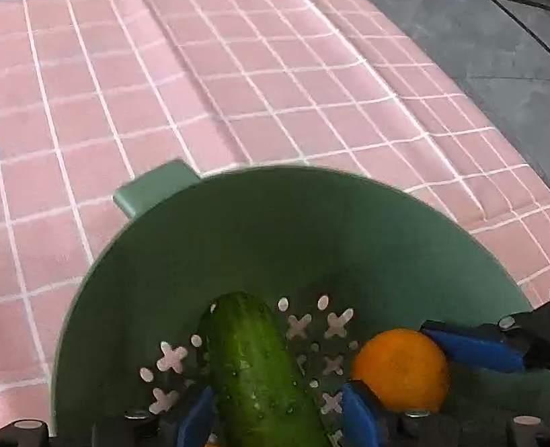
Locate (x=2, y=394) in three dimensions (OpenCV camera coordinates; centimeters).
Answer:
(-12.1, 7.2, 18.7)

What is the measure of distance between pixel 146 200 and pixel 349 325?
5.20 inches

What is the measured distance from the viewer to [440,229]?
218 millimetres

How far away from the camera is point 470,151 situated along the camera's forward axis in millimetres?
396

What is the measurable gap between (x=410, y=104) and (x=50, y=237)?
0.306 metres

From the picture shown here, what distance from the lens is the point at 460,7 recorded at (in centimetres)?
170.2

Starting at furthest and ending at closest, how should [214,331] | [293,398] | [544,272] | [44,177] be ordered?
[544,272] > [44,177] > [214,331] > [293,398]

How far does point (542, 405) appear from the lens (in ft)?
0.593

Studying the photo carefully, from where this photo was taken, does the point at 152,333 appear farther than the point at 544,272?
No

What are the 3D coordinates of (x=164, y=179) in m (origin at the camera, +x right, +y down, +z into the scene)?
(-0.041, -0.017, 0.184)

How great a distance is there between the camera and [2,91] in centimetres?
30.1

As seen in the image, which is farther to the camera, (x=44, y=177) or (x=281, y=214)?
(x=44, y=177)

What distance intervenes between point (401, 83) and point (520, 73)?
1.340 metres

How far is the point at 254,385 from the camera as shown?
0.625ft

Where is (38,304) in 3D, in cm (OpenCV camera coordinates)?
(-11.5, 3.7, 22.2)

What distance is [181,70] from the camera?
0.351m

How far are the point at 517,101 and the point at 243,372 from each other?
1.449 metres

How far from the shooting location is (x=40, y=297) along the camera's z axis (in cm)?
22.5

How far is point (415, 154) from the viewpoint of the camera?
1.209 ft

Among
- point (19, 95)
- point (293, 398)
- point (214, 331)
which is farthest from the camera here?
point (19, 95)

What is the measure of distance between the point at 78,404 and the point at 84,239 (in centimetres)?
12.5

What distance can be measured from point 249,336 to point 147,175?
7.8 cm
